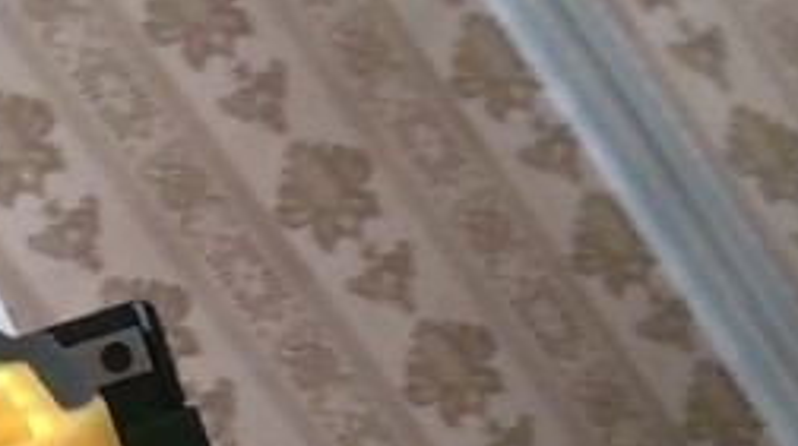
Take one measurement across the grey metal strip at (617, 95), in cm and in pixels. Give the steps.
Actual size ≈ 5.4 cm
Endpoints: (573, 125), (650, 74)
Apparent size = √((650 - 573)² + (125 - 74)²) = 92 px
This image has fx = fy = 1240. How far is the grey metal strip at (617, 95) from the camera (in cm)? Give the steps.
Distance = focal length · actual size / apparent size = 1240 · 5.4 / 92 = 72.8 cm
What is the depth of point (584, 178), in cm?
79.0
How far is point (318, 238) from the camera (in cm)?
75.9
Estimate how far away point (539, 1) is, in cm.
75.3
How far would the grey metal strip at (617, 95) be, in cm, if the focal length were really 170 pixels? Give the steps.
Distance = focal length · actual size / apparent size = 170 · 5.4 / 92 = 10.0 cm
